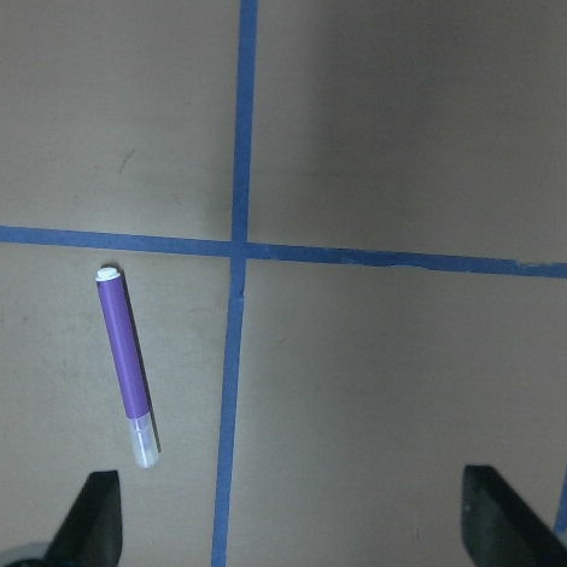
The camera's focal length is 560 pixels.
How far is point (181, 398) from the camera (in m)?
0.371
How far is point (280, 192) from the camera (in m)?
0.342
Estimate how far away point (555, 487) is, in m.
0.391
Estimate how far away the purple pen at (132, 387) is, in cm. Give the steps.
Actual span ≈ 13.6 cm
Endpoints: (106, 267), (150, 466)
Span in the image = √((150 - 106)² + (466 - 267)²) = 204 px
Distance = focal length · actual span / span in the image = 560 · 13.6 / 204 = 37.3 cm
